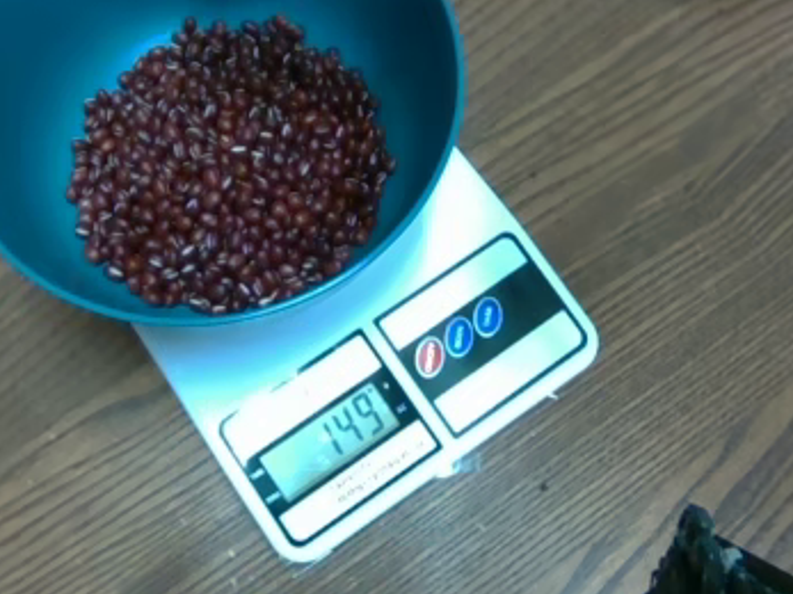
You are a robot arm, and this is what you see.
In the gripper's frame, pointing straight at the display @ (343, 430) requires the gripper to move down.
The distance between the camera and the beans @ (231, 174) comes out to 27.0 cm.
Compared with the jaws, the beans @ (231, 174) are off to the left.
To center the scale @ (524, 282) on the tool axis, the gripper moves 8.4 cm right and 5.3 cm down.
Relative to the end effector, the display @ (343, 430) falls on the right.
